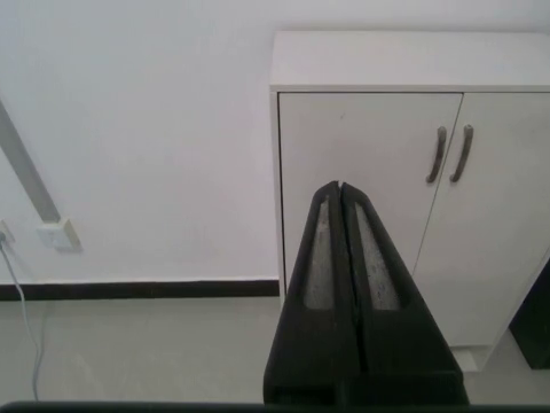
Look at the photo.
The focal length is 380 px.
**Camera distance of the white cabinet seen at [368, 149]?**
around 53.0 cm

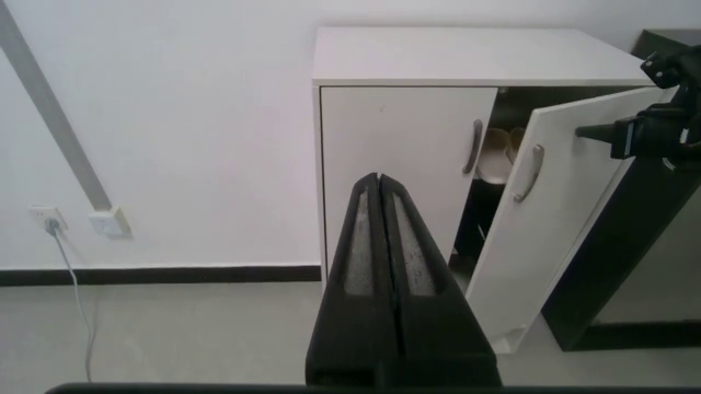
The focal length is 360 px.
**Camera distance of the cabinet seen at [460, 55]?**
around 55.2 cm

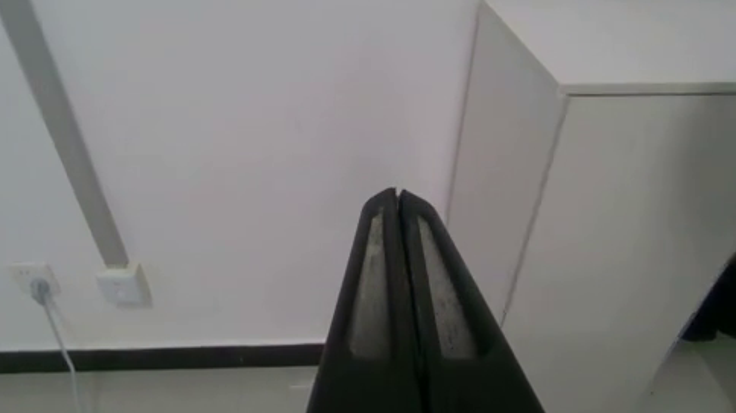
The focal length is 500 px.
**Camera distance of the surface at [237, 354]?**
around 103.2 cm

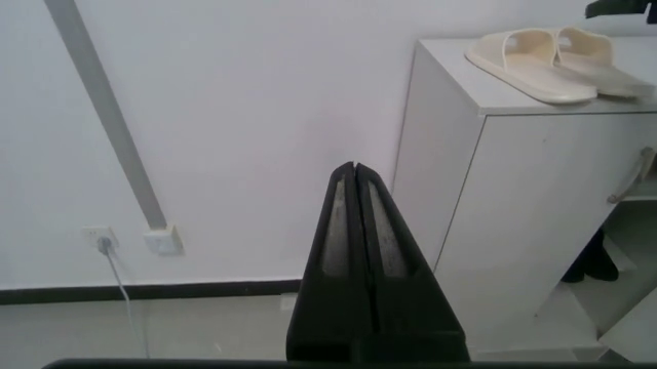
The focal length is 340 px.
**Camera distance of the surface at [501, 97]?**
around 38.1 cm

